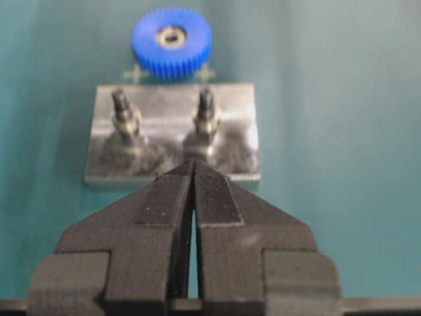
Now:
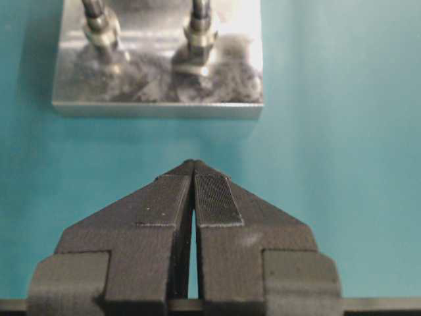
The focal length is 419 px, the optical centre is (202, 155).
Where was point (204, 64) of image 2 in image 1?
[209, 145]
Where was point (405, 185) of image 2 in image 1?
[386, 244]
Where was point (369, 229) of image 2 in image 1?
[357, 282]
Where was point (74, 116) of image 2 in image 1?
[102, 190]
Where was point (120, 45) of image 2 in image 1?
[140, 132]
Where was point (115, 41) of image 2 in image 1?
[137, 128]
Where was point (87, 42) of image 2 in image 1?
[114, 130]
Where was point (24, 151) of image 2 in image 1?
[59, 220]
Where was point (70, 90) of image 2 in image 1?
[99, 168]
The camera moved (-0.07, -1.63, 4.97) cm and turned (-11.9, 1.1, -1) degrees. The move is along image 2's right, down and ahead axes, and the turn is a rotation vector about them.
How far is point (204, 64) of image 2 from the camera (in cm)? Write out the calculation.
Match in image 1: (209, 145)
Lens distortion: small
With the camera's turn undone = (209, 145) rotated by (11.9, -1.1, 1) degrees = (202, 56)
Parallax in y = 56 - 64 = -8 px, too small to triangulate
Depth ~ 26.5 cm
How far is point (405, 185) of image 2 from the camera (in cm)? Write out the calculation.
Match in image 1: (386, 244)
Lens distortion: small
With the camera's turn undone = (386, 244) rotated by (11.9, -1.1, 1) degrees = (372, 158)
Parallax in x = 372 - 405 = -33 px
Pixels from centre = 372 - 202 = 170 px
Depth = (focal length * move right - pixels from centre * move ahead) / parallax = (419 * (-0.07) - 170 * 4.97) / (-33) = (-29.33 - 844.9) / (-33) = -874.23 / (-33) = 26.5 cm
